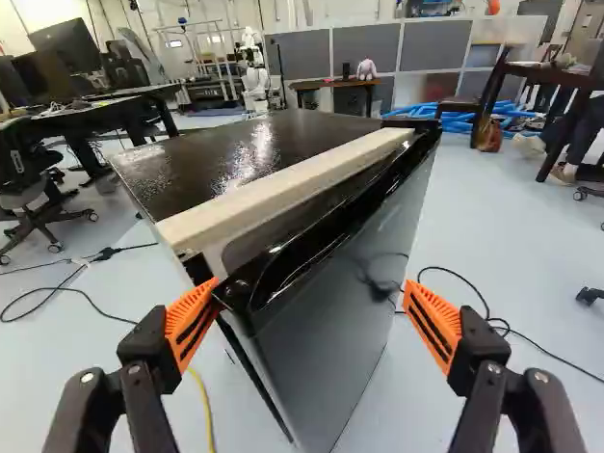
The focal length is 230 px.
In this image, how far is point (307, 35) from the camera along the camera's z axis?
277.6 centimetres

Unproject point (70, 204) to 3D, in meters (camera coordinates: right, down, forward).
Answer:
(-2.155, -0.199, 2.213)

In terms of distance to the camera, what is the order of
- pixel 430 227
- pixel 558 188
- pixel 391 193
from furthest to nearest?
pixel 558 188 > pixel 430 227 > pixel 391 193

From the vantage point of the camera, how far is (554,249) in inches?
46.88

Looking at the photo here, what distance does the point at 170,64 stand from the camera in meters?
5.318

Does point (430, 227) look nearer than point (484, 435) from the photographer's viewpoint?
No

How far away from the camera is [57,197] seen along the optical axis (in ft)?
7.203

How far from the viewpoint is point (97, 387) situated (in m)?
0.098

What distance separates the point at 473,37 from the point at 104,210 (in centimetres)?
448.4

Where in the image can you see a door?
[331, 322]

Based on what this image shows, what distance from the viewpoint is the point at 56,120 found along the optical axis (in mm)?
1095

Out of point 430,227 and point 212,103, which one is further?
point 212,103

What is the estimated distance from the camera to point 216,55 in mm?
5292

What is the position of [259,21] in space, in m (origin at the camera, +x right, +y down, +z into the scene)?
(-0.971, -4.714, 5.447)

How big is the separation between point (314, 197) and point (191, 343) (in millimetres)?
211

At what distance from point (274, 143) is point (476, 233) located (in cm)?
148.0

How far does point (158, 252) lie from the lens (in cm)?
149.5

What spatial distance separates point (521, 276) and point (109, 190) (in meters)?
3.386
